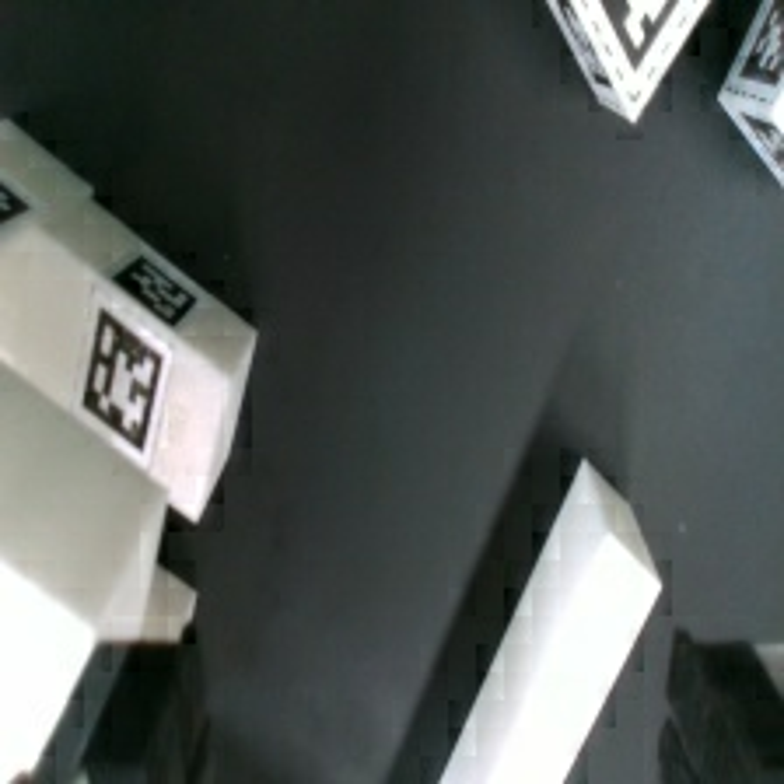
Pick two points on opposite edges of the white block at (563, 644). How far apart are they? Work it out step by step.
Real span ≈ 3.9 cm
Edges: (514, 622), (619, 670)
Span in the image = √((619 - 514)² + (670 - 622)²) = 115 px
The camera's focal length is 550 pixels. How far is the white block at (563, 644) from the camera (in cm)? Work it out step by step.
Distance from the camera = focal length · real span / span in the image = 550 · 3.9 / 115 = 18.7 cm
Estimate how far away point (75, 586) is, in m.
0.117
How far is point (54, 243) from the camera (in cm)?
16.5
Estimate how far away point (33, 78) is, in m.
0.185
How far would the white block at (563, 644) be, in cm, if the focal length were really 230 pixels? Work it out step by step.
Distance from the camera = focal length · real span / span in the image = 230 · 3.9 / 115 = 7.8 cm
